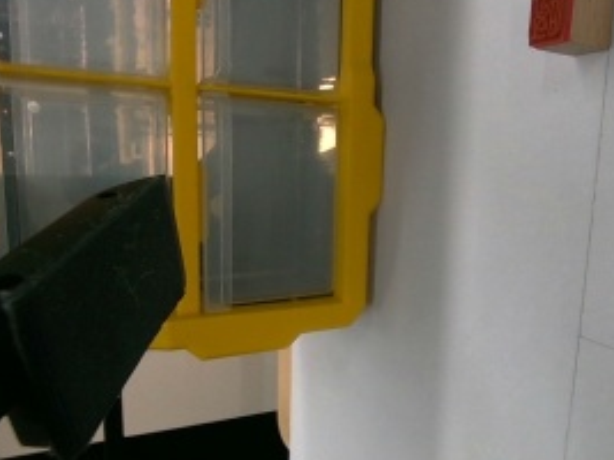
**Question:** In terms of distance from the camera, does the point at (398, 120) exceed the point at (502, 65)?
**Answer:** Yes.

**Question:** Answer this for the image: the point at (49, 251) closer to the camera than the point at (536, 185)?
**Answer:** Yes.

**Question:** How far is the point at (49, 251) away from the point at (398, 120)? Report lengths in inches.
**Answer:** distance from the point at (49, 251) to the point at (398, 120) is roughly 9.4 in

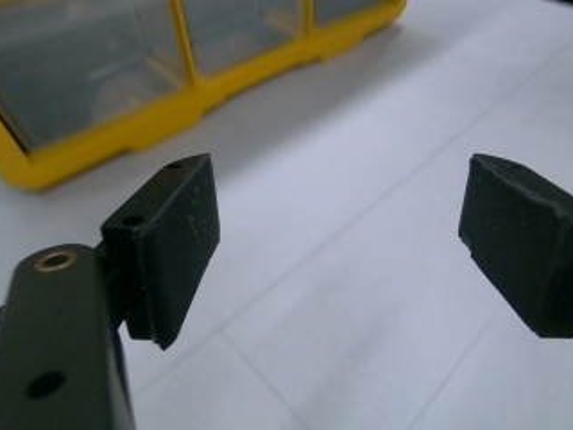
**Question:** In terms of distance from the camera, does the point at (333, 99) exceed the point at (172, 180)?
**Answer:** Yes.

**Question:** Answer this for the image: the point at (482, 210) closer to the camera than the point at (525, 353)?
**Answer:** Yes.

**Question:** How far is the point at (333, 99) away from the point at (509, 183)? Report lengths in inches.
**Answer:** distance from the point at (333, 99) to the point at (509, 183) is roughly 9.9 in

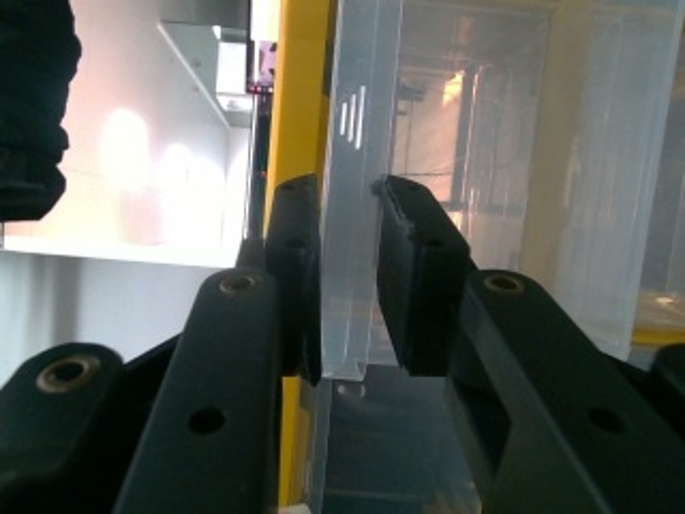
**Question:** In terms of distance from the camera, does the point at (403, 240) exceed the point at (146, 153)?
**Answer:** No.

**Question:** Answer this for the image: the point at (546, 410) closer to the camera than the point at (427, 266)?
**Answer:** Yes.

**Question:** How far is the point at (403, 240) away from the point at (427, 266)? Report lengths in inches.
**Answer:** distance from the point at (403, 240) to the point at (427, 266) is roughly 0.4 in

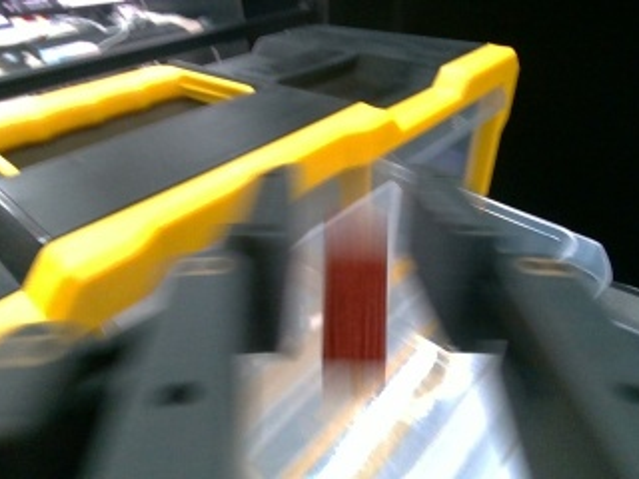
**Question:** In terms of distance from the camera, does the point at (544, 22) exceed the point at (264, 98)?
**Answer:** Yes.

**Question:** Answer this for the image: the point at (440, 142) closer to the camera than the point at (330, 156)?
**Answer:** No.

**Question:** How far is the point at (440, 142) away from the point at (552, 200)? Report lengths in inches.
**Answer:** distance from the point at (440, 142) to the point at (552, 200) is roughly 41.6 in

